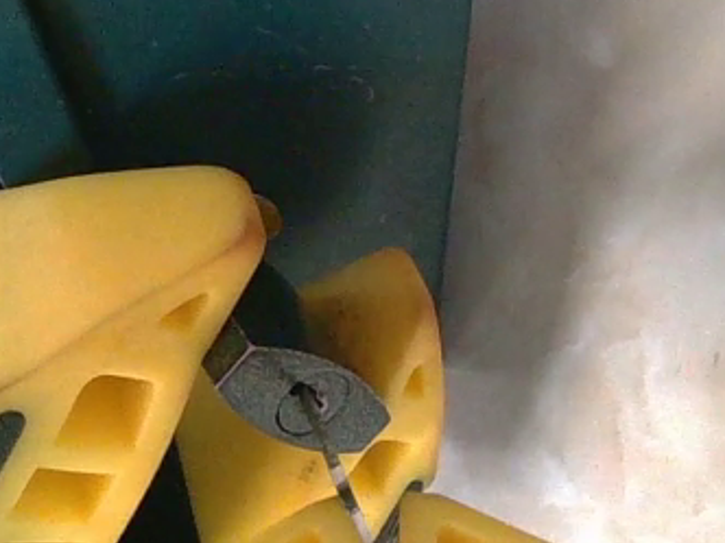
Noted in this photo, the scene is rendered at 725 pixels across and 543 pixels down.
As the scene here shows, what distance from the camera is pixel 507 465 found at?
0.18 m

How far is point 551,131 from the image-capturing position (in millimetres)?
166

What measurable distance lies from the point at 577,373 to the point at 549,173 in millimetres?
39

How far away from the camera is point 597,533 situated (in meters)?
0.15

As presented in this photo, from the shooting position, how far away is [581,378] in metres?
0.16

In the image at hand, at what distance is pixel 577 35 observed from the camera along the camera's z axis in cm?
15.7

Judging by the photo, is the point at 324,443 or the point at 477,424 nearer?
the point at 324,443

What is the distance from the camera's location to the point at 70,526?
0.345 ft

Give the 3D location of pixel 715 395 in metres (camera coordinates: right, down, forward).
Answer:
(0.050, 0.018, 0.122)

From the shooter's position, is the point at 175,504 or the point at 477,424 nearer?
the point at 175,504

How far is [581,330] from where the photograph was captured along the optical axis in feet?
0.51

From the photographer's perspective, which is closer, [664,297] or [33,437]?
[33,437]

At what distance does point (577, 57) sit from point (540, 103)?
1.6cm

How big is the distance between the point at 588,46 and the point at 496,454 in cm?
8.9

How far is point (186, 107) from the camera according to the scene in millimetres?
121

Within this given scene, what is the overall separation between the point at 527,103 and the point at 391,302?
0.07 m

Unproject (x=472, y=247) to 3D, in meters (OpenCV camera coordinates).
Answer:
(0.026, -0.006, 0.203)
